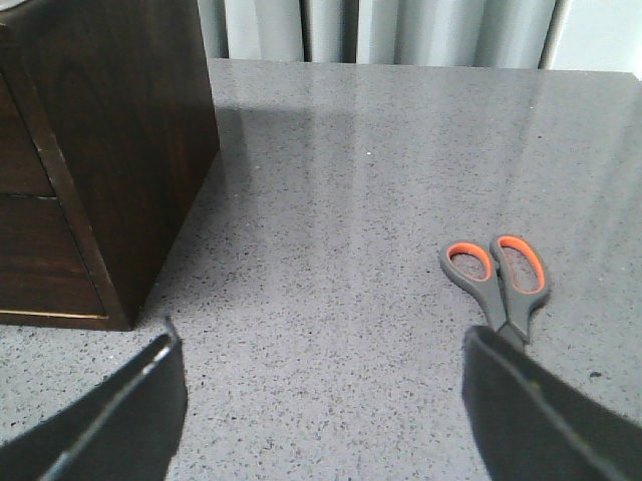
Query: Quick sanity check: is the drawer located at column 45, row 281 closer than 50 cm to the end effector tips? (Y/N)
Result: Y.
Query: Along the gripper's pointing direction, how far is the fingertip plane from the scissors? Answer in cm.
Result: Approx. 20.8 cm.
